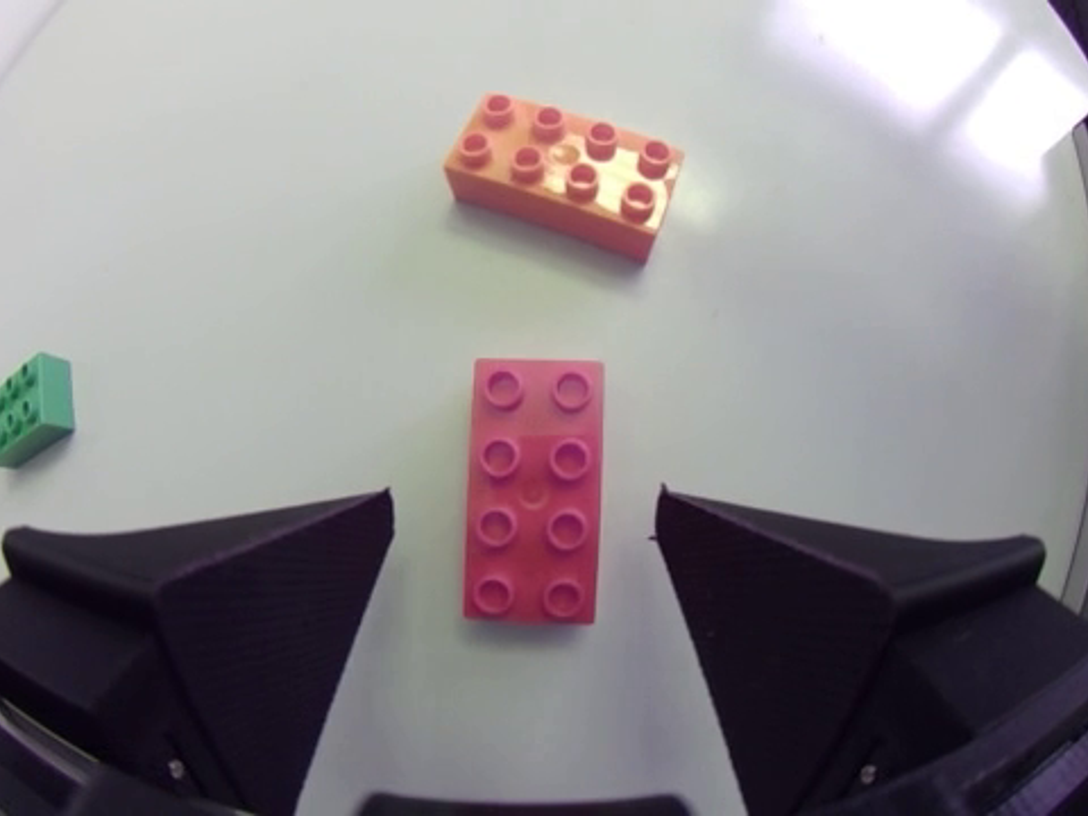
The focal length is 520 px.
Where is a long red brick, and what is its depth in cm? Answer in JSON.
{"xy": [538, 486], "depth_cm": 11.5}
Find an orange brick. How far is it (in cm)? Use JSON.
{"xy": [561, 177], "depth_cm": 13.3}
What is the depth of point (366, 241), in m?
0.155
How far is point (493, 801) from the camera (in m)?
0.115
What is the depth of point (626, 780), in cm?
11.4
